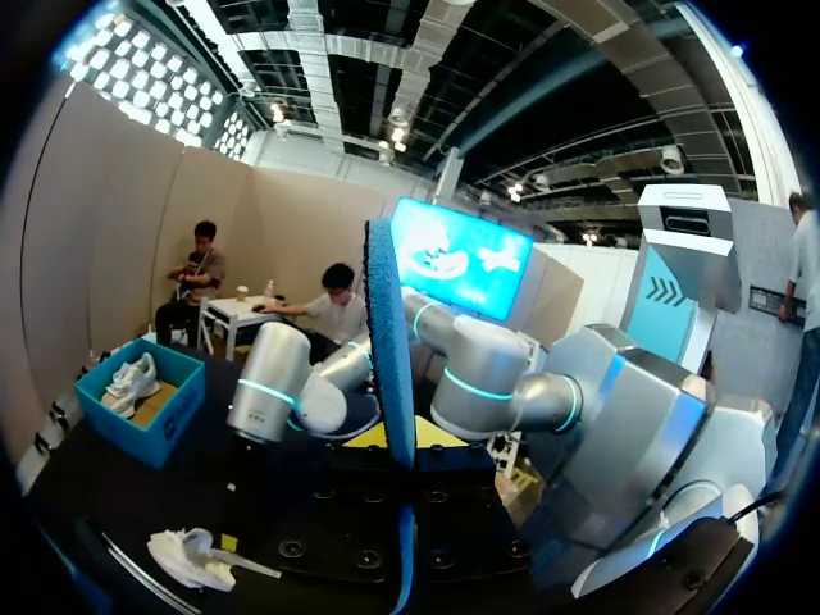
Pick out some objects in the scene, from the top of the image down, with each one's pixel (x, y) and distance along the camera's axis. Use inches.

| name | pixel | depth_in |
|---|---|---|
| large blue screen | [451, 256] | 75.2 |
| white table | [229, 314] | 60.0 |

